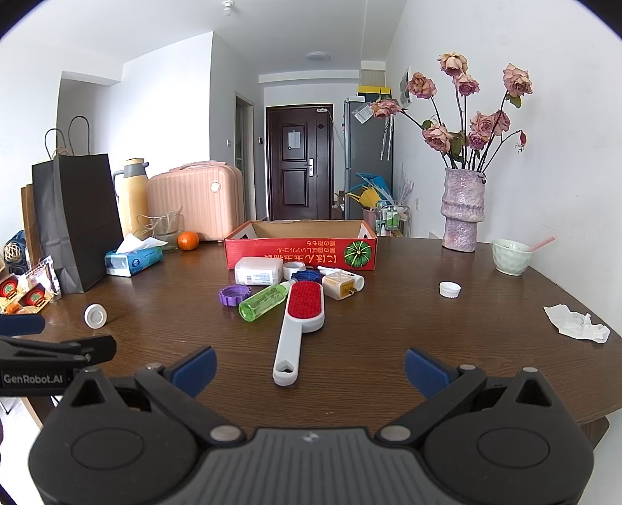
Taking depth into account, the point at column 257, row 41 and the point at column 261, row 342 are 3.9 m apart.
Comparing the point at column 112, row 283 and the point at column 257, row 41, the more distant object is the point at column 257, row 41.
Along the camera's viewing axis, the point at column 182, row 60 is 2.3 m out.
